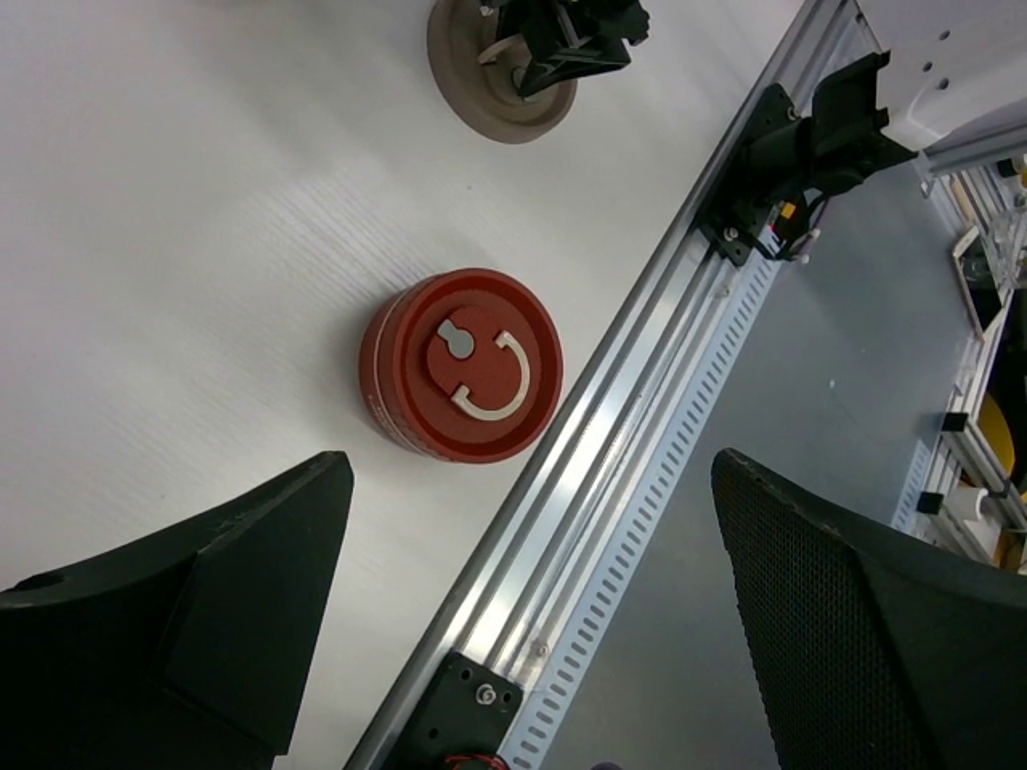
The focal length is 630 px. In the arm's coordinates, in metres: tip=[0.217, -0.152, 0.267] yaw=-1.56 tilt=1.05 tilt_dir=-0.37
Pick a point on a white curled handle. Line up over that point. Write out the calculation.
White curled handle: pixel (504, 340)
Where the gripper would land: (294, 445)
Error right in the picture ≈ 0.108 m
Error up in the picture ≈ 0.062 m
Picture right, in the arm's axes = (cos(yaw), sin(yaw)) = (cos(-1.56), sin(-1.56)) = (0.011, -1.000)
Picture up, in the arm's axes = (-sin(yaw), cos(yaw)) = (1.000, 0.011)
Move = error right × picture right + error up × picture up = 0.108 × (0.011, -1.000) + 0.062 × (1.000, 0.011) = (0.063, -0.107) m
New position = tip + move = (0.217, -0.152) + (0.063, -0.107) = (0.280, -0.259) m
Distance to move = √(0.063² + (-0.107)²) = 0.124 m
Already lined up (within 0.02 m)? 0.124 ≥ 0.02, so no
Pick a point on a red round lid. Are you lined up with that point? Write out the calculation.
Red round lid: pixel (472, 364)
Where the gripper would land: (294, 445)
Error right in the picture ≈ 0.087 m
Error up in the picture ≈ 0.047 m
Picture right, in the arm's axes = (cos(yaw), sin(yaw)) = (cos(-1.56), sin(-1.56)) = (0.011, -1.000)
Picture up, in the arm's axes = (-sin(yaw), cos(yaw)) = (1.000, 0.011)
Move = error right × picture right + error up × picture up = 0.087 × (0.011, -1.000) + 0.047 × (1.000, 0.011) = (0.048, -0.086) m
New position = tip + move = (0.217, -0.152) + (0.048, -0.086) = (0.265, -0.238) m
Distance to move = √(0.048² + (-0.086)²) = 0.098 m
Lined up (within 0.02 m)? 0.098 ≥ 0.02, so no
